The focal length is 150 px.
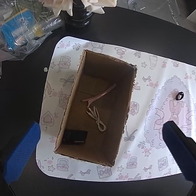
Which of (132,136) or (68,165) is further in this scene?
(132,136)

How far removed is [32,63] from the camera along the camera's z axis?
0.369 metres

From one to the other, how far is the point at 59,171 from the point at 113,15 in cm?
50.7

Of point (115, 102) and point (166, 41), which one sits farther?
point (166, 41)

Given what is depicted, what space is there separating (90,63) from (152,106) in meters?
0.229

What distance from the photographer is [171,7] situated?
89.9 cm

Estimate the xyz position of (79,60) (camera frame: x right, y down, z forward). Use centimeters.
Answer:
(-5.3, -10.4, 39.2)

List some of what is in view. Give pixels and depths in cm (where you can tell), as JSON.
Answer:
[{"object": "open cardboard box", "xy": [122, 77], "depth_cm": 33.1}, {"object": "black ring", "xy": [179, 95]}, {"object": "coiled cable", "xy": [98, 122]}, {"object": "patterned placemat", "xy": [173, 67], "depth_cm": 44.1}, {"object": "pink hair clip", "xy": [100, 95], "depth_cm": 37.6}, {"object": "small black case", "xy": [75, 137], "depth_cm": 32.9}]

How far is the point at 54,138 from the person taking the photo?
355mm

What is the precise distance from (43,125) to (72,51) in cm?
22.0

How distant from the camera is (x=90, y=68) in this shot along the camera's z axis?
0.335 m

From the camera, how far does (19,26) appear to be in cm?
35.0

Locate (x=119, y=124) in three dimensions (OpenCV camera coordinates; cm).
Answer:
(4.2, 5.2, 27.5)

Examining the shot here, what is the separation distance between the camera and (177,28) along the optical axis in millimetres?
475

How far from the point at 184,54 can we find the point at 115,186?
51.0 centimetres

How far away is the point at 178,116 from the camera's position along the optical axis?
42.0cm

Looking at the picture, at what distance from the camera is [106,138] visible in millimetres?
340

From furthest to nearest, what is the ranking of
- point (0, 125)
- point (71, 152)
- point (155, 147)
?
point (155, 147) > point (0, 125) > point (71, 152)
